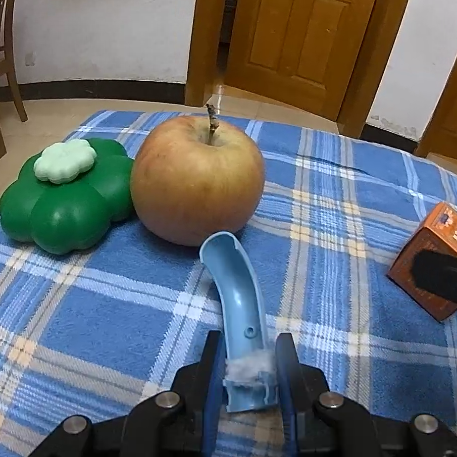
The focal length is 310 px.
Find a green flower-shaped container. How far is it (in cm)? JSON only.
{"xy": [65, 217], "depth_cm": 13.6}
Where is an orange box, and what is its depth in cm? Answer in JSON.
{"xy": [444, 231], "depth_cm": 14.5}
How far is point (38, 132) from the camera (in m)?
1.218
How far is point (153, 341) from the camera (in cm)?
12.7
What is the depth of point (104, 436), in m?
0.066
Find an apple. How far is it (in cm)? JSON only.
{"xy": [197, 174], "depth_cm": 12.9}
